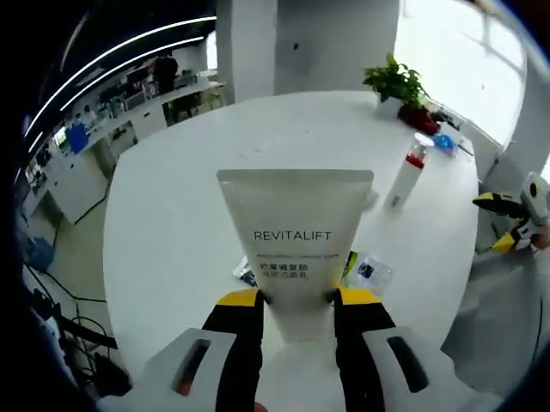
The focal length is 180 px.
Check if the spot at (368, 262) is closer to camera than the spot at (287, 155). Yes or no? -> Yes.
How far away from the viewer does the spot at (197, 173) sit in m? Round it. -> 0.41 metres.
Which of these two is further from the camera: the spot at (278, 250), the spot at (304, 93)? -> The spot at (304, 93).
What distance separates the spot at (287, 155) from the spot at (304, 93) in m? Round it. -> 0.85 metres.
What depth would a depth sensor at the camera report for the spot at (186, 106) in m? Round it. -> 2.15 metres.
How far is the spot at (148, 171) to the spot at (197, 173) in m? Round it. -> 0.21 metres.
